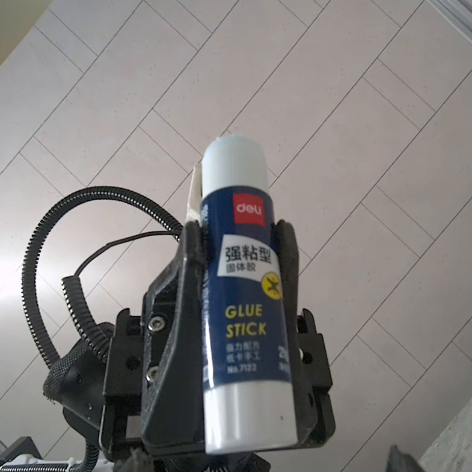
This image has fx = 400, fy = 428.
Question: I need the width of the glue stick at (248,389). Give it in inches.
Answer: About 1 in.

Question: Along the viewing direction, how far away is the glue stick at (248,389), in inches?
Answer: About 4 in.

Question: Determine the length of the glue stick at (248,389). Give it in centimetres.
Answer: About 9 cm.

